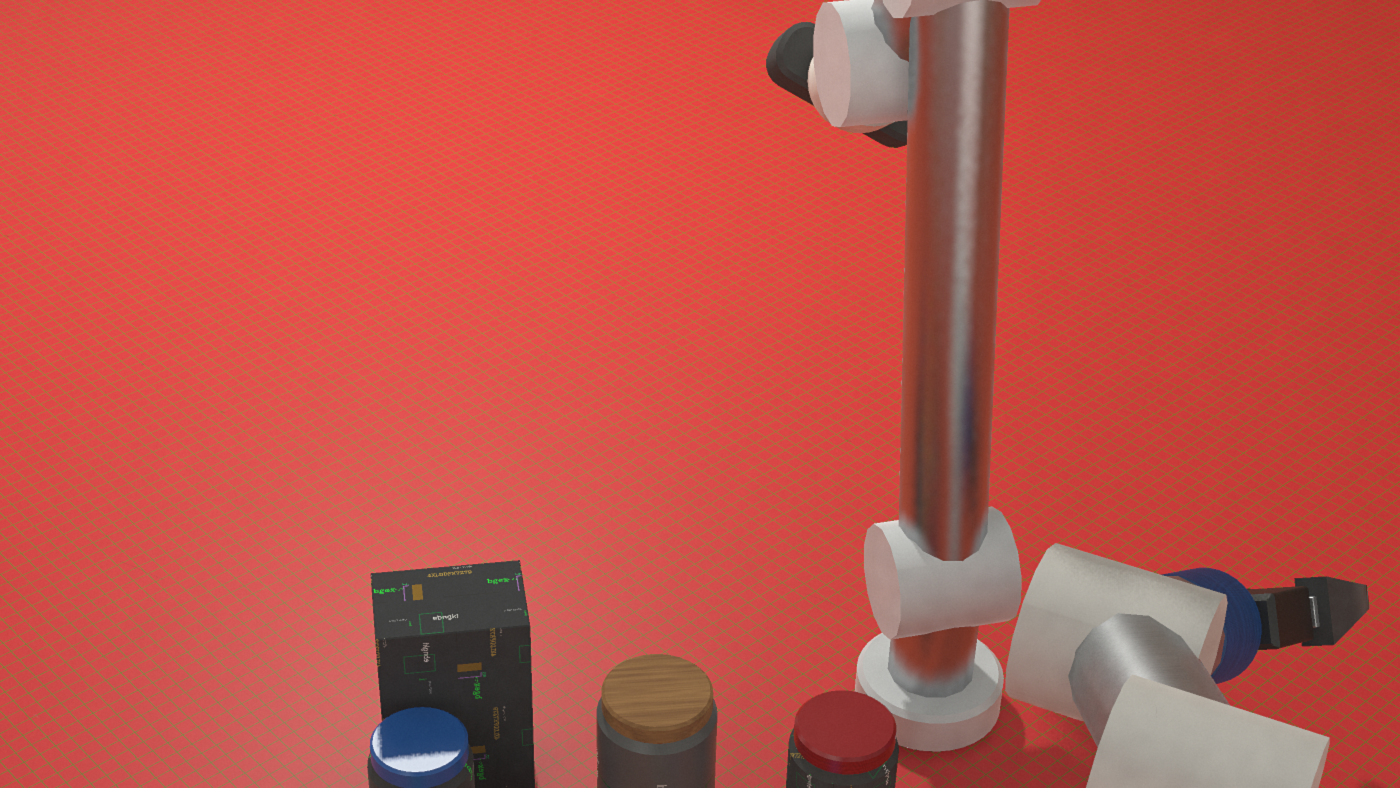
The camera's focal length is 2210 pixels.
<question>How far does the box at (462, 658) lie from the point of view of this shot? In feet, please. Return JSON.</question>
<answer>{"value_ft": 5}</answer>
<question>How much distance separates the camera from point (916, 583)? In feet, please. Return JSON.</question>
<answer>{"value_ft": 5}</answer>
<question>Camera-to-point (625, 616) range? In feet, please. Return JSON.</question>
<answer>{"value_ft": 6}</answer>
